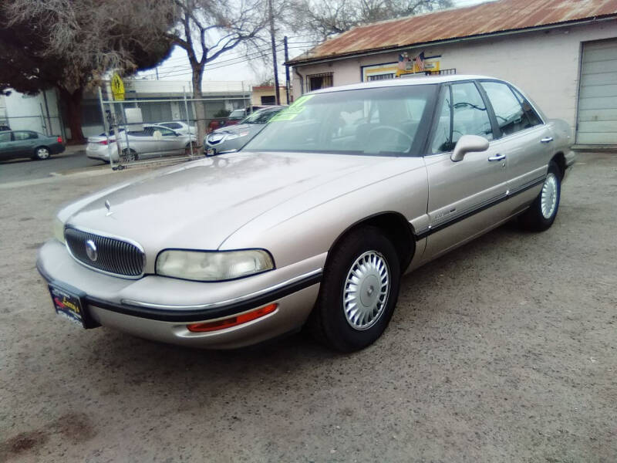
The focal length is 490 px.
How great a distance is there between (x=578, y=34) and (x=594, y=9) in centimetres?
54

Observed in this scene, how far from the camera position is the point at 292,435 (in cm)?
222

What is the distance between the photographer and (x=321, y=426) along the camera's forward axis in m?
2.27

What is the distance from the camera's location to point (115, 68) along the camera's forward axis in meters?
20.4

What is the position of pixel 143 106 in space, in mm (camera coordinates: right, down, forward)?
(-11296, -8598, 33281)

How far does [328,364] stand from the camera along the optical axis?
2768 millimetres

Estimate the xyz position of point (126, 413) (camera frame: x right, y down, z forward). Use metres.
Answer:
(-0.92, 0.92, 2.44)

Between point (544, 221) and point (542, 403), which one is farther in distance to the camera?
point (544, 221)

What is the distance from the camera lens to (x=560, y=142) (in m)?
4.82

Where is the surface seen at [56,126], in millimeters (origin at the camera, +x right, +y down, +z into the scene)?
(-16999, -7107, 32750)

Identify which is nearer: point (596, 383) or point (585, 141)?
point (596, 383)

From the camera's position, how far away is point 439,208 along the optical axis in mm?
3205

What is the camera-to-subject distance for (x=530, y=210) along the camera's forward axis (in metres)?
4.71

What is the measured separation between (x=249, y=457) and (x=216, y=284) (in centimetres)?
76

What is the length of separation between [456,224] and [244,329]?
1.83 meters

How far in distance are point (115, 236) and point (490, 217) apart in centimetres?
276

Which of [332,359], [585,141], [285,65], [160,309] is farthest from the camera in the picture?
[285,65]

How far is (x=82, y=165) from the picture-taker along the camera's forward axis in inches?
675

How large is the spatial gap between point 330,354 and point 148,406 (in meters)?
1.03

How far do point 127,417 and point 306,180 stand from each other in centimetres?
156

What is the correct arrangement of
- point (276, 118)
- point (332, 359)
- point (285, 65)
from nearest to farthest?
1. point (332, 359)
2. point (276, 118)
3. point (285, 65)

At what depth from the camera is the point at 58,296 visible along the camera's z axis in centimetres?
264
